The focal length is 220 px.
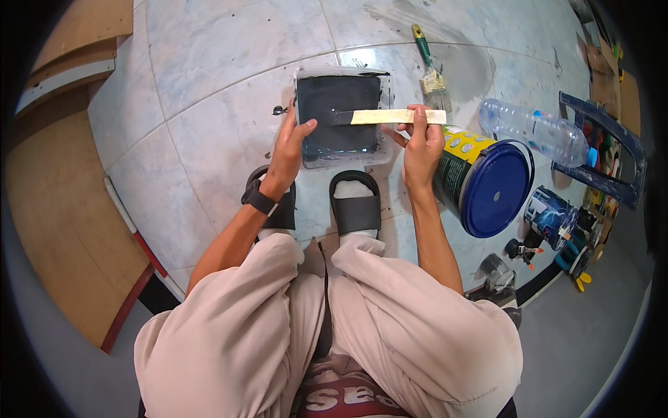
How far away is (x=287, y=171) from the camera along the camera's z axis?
0.307 metres

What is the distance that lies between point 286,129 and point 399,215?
0.347 meters

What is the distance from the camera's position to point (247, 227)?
319 millimetres

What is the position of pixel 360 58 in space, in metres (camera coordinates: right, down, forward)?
(0.054, -0.288, 0.343)

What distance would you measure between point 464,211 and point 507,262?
0.736 meters

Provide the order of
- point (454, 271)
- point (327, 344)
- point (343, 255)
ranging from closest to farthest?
point (327, 344)
point (454, 271)
point (343, 255)

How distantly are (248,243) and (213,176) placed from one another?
20.1 cm

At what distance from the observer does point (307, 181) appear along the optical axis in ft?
1.493

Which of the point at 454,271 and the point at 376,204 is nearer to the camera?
the point at 454,271

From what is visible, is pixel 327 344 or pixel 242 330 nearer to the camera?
pixel 242 330

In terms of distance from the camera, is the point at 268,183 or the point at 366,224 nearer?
the point at 268,183

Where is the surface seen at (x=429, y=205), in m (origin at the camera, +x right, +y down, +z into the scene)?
(0.150, -0.003, 0.313)

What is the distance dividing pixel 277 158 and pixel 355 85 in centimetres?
18.8

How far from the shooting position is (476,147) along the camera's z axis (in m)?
0.291

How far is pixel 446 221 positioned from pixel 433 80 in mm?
394

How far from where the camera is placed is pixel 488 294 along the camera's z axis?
70.1 centimetres

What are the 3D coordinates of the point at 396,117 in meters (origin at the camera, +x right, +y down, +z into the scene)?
(0.104, -0.145, 0.318)

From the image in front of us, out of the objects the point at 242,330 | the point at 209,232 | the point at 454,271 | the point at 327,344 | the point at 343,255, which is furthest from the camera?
the point at 209,232

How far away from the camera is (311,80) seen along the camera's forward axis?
12.50 inches

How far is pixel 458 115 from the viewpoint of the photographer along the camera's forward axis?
0.406 metres

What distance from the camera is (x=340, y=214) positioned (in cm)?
45.4

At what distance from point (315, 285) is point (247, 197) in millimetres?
206

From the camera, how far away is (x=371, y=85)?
0.334m
